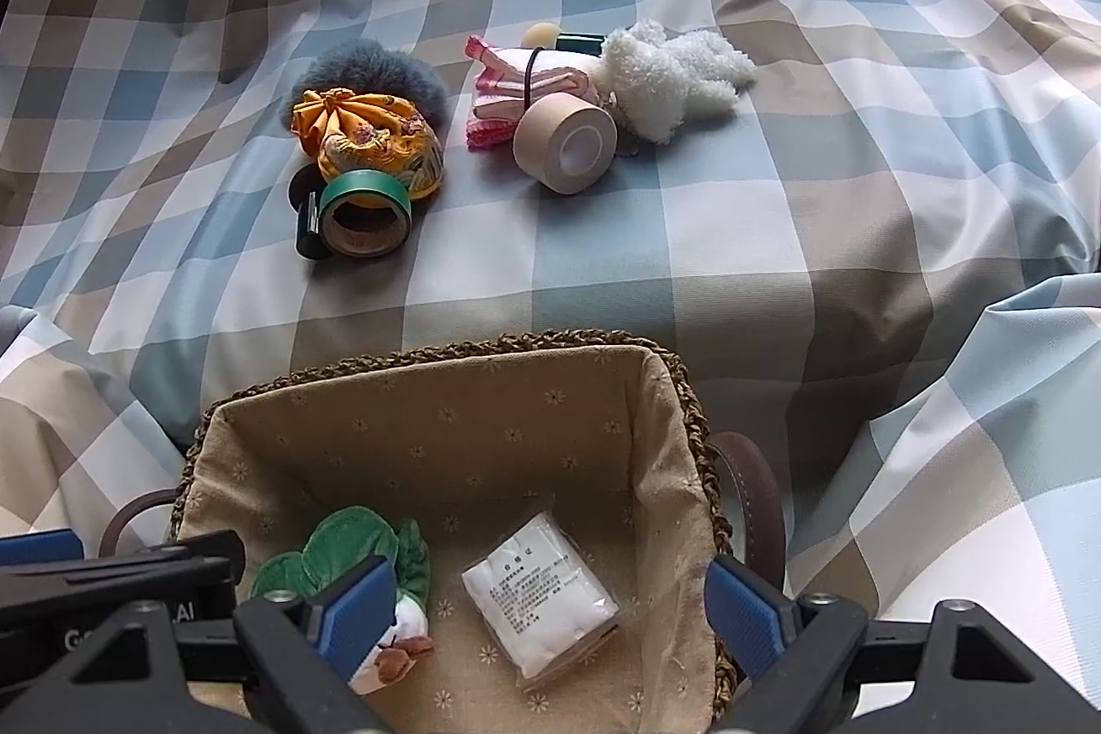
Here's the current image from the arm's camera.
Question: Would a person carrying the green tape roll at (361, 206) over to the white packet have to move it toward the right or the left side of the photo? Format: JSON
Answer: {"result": "right"}

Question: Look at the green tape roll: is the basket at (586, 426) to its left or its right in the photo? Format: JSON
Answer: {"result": "right"}

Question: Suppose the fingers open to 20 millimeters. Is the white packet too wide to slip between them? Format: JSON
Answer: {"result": true}

